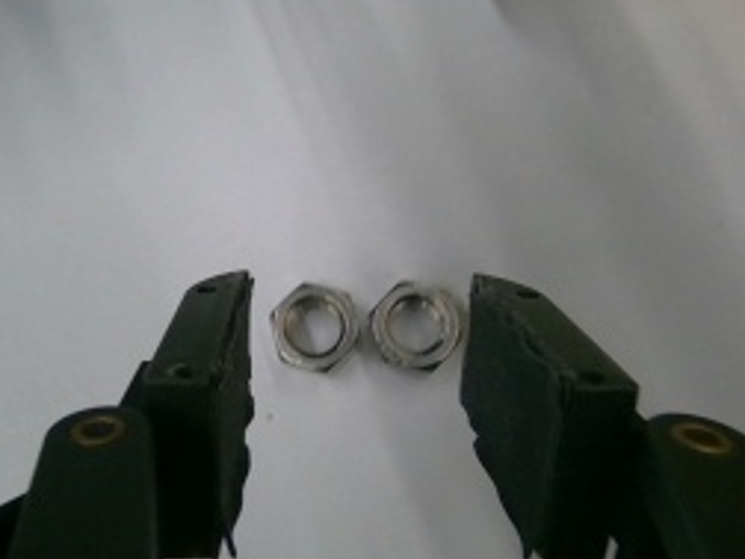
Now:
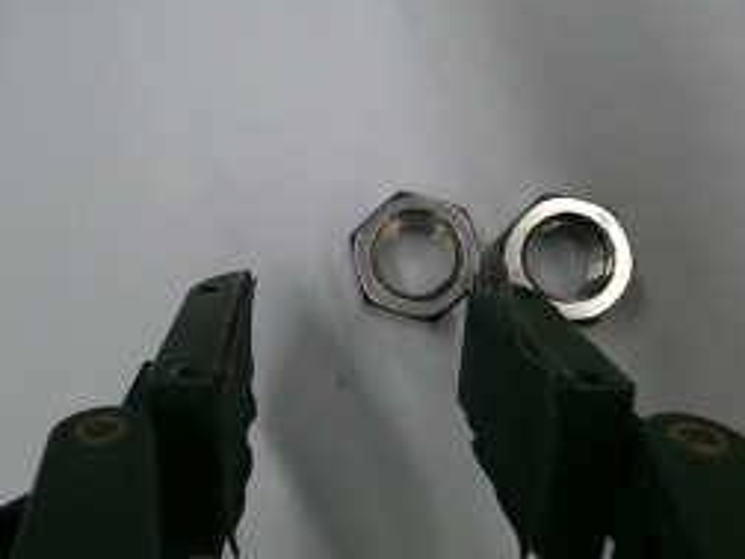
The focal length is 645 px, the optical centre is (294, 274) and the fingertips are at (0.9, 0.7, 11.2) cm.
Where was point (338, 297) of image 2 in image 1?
[266, 354]
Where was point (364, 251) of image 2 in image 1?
[280, 324]
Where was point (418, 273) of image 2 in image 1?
[320, 338]
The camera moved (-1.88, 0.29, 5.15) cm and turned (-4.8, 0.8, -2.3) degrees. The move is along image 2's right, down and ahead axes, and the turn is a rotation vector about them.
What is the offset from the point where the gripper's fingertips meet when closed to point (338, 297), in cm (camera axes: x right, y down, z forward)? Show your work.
Same point in image 1: (266, 354)
Lens distortion: small
Corrected for the turn = (266, 354) rotated by (4.8, -0.8, 2.3) degrees = (255, 298)
Parallax in x = 255 − 338 = -83 px
Pixels from centre = 255 − 294 = -39 px
Depth = (focal length × move right − pixels from centre × move ahead) ÷ parallax = (645 × (-1.88) − (-39) × 5.15) ÷ (-83) = (-1212.6 − (-200.85)) ÷ (-83) = -1011.75 ÷ (-83) = 12.2 cm
Right of the camera = (x − centre x) × depth ÷ focal length = (338 − 294) × 12.2 ÷ 645 = 0.8 cm
Down from the camera = (y − centre y) × depth ÷ focal length = (297 − 274) × 12.2 ÷ 645 = 0.4 cm
Offset = (right, down, depth) − fingertips = (0.8, 0.4, 12.2) − (0.9, 0.7, 11.2) = (-0.1, -0.3, 1.0) cm
If I closed now, would that point be between the fingertips? maybe
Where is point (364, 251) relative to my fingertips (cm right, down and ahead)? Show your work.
Same point in image 1: (280, 324)
Lens distortion: small
Corrected for the turn = (280, 324) rotated by (4.8, -0.8, 2.3) degrees = (270, 269)
Parallax in x = 270 − 364 = -94 px
Pixels from centre = 270 − 294 = -24 px
Depth = (focal length × move right − pixels from centre × move ahead) ÷ parallax = (645 × (-1.88) − (-24) × 5.15) ÷ (-94) = (-1212.6 − (-123.6)) ÷ (-94) = -1089 ÷ (-94) = 11.6 cm
Right of the camera = (x − centre x) × depth ÷ focal length = (364 − 294) × 11.6 ÷ 645 = 1.3 cm
Down from the camera = (y − centre y) × depth ÷ focal length = (251 − 274) × 11.6 ÷ 645 = -0.4 cm
Offset = (right, down, depth) − fingertips = (1.3, -0.4, 11.6) − (0.9, 0.7, 11.2) = (0.4, -1.1, 0.4) cm
If I closed now, would that point be between the fingertips? maybe
